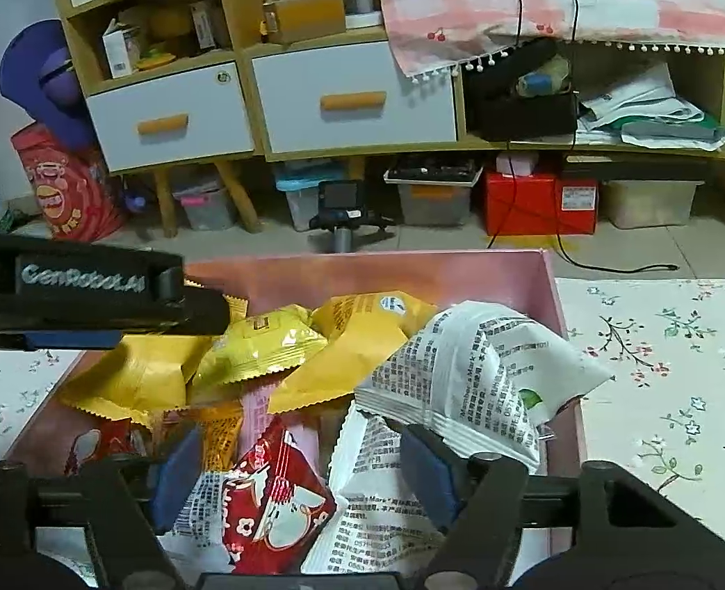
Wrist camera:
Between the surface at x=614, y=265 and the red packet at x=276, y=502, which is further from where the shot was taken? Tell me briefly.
The surface at x=614, y=265 is the more distant one.

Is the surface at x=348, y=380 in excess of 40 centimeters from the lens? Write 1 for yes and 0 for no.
0

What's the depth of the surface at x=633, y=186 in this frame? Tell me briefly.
Roughly 91.9 centimeters from the viewpoint.

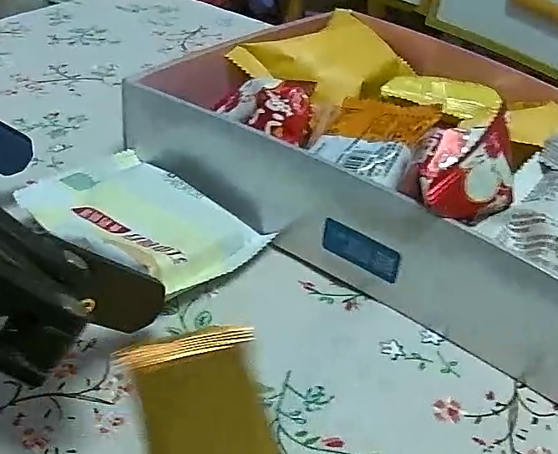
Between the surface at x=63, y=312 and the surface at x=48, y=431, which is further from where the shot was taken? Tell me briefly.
The surface at x=48, y=431 is the more distant one.

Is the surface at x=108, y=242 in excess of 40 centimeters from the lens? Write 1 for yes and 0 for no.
0

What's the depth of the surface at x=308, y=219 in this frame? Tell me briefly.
Roughly 23.2 centimeters from the viewpoint.

